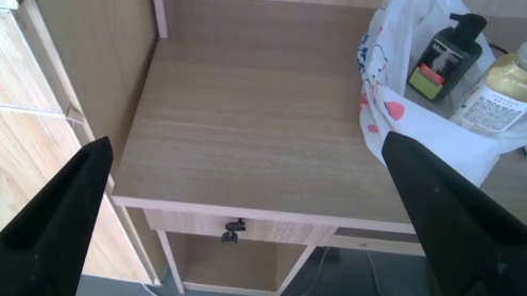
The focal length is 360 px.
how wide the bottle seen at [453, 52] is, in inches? 2.5 in
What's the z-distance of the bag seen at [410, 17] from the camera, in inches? 20.6 in
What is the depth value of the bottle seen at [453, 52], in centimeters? 49.0 cm
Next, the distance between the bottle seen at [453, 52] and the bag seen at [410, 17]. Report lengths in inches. 3.2 in
